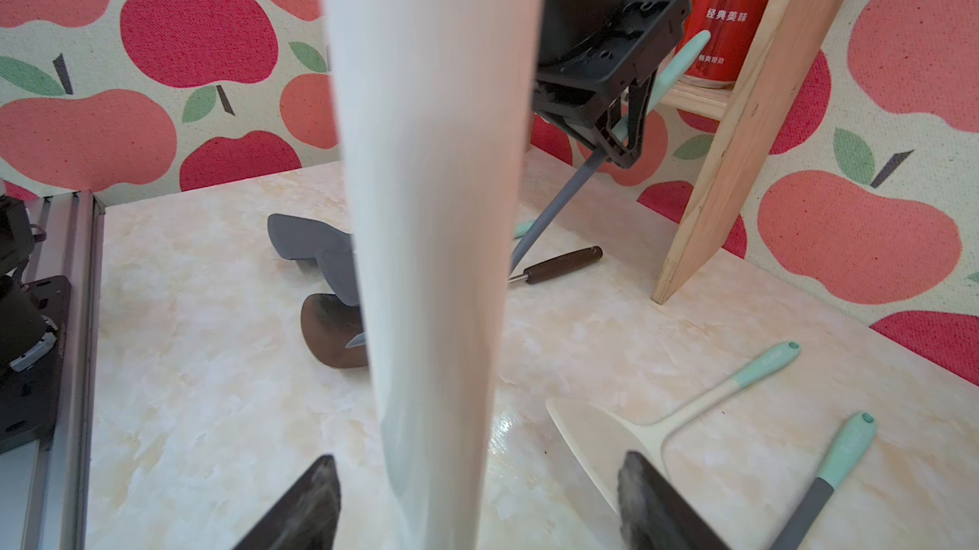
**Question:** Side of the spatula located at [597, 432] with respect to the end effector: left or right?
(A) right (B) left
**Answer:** (A)

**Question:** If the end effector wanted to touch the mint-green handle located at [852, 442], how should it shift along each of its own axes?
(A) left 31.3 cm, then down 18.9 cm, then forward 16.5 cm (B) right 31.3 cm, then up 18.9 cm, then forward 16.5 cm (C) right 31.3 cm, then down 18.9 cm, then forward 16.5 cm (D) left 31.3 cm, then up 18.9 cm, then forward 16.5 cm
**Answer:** (C)

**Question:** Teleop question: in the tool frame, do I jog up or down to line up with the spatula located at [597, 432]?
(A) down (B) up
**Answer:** (A)

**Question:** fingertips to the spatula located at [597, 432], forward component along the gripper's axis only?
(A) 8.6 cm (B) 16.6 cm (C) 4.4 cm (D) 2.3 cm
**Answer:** (B)

